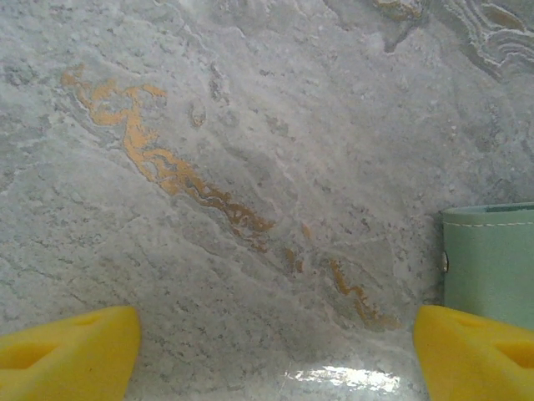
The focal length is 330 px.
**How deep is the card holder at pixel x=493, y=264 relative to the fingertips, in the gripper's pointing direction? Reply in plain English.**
The card holder at pixel x=493, y=264 lies ahead of the gripper tips, along the gripper axis, by 0.008 meters.

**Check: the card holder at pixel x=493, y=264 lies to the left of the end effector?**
no

